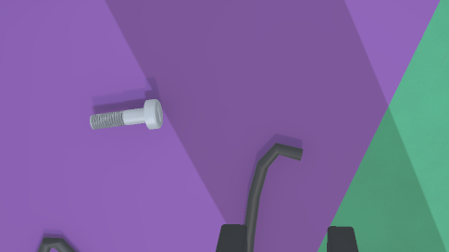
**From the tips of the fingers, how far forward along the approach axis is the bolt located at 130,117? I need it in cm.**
11.2 centimeters.

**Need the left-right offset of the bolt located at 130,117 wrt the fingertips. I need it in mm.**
Left: 80 millimeters.

